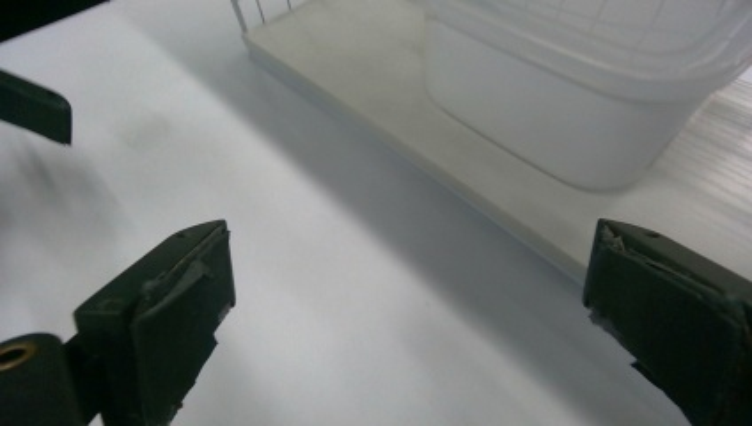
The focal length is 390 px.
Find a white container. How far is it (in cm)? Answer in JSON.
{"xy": [579, 78], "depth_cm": 13.3}
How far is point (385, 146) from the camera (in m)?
0.219
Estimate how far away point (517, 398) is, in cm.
14.2
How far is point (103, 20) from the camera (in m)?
0.326
